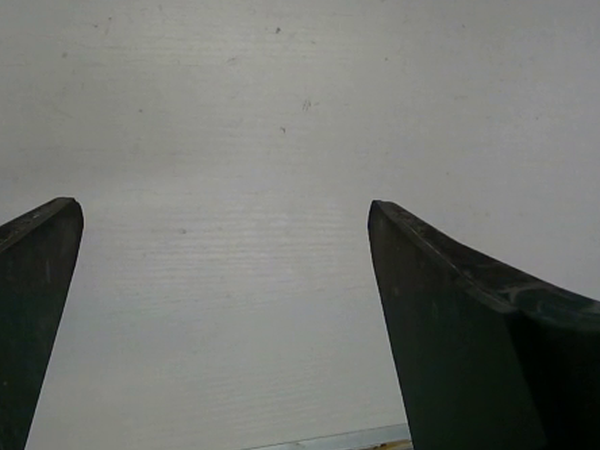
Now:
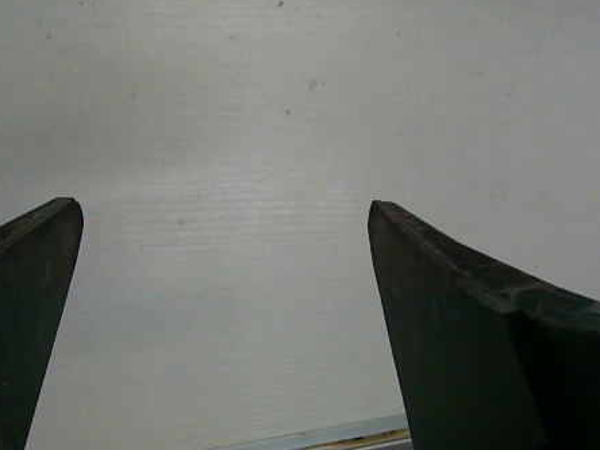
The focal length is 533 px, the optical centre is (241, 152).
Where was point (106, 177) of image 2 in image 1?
[113, 187]
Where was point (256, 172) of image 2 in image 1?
[253, 185]
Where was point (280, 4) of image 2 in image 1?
[277, 31]
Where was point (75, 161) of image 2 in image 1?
[84, 171]
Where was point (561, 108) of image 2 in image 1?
[540, 132]
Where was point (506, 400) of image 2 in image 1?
on the gripper
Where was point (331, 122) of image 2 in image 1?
[324, 140]
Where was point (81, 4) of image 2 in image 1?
[95, 27]
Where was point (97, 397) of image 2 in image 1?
[98, 401]
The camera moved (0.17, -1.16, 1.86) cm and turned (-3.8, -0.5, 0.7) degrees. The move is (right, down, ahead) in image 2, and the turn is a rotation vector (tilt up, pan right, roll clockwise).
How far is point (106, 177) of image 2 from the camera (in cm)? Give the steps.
Match in image 1: (113, 187)
Lens distortion: small
With the camera's turn undone = (113, 187) rotated by (3.8, 0.5, -0.7) degrees = (118, 153)
Parallax in y = 153 − 177 = -24 px
Pixels from centre = 153 − 152 = 1 px
Depth = (focal length × move down − pixels from centre × move ahead) ÷ parallax = (533 × (-1.16) − 1 × 1.86) ÷ (-24) = (-618.28 − 1.86) ÷ (-24) = -620.14 ÷ (-24) = 25.8 cm
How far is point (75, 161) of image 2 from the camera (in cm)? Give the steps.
Match in image 1: (84, 171)
Lens distortion: small
With the camera's turn undone = (84, 171) rotated by (3.8, 0.5, -0.7) degrees = (89, 138)
Parallax in y = 138 − 161 = -23 px
Pixels from centre = 138 − 152 = -14 px
Depth = (focal length × move down − pixels from centre × move ahead) ÷ parallax = (533 × (-1.16) − (-14) × 1.86) ÷ (-23) = (-618.28 − (-26.04)) ÷ (-23) = -592.24 ÷ (-23) = 25.7 cm
